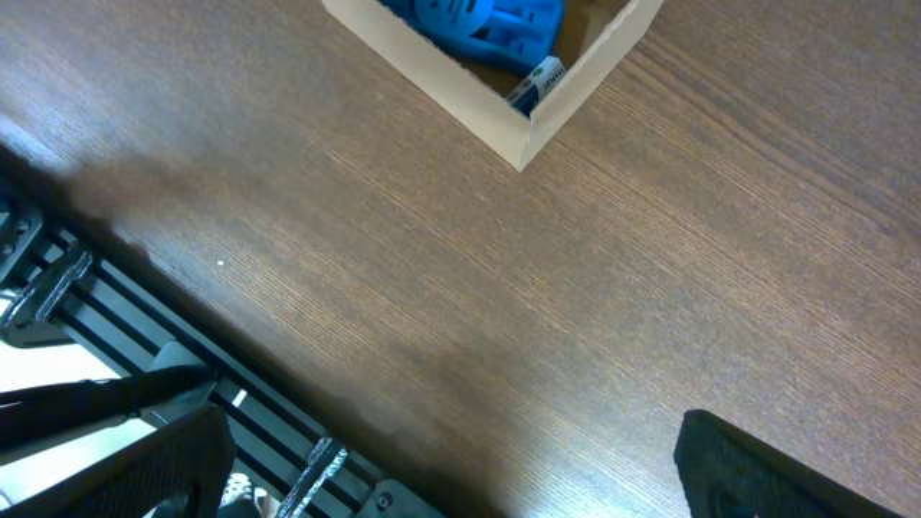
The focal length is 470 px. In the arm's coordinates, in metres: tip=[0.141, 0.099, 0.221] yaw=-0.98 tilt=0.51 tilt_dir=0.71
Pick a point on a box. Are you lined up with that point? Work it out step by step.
Box: pixel (449, 76)
Where the gripper would land: (480, 332)
Offset right in the picture ≈ -0.016 m
Offset up in the picture ≈ 0.148 m
Picture right, in the arm's axes = (cos(yaw), sin(yaw)) = (cos(-0.98), sin(-0.98)) = (0.557, -0.830)
Picture up, in the arm's axes = (-sin(yaw), cos(yaw)) = (0.830, 0.557)
Move = offset right × picture right + offset up × picture up = -0.016 × (0.557, -0.830) + 0.148 × (0.830, 0.557) = (0.114, 0.096) m
Target = tip + move = (0.141, 0.099) + (0.114, 0.096) = (0.255, 0.195) m
Length of the move = √(0.114² + 0.096²) = 0.149 m
Lined up (within 0.02 m)? 0.149 ≥ 0.02, so no
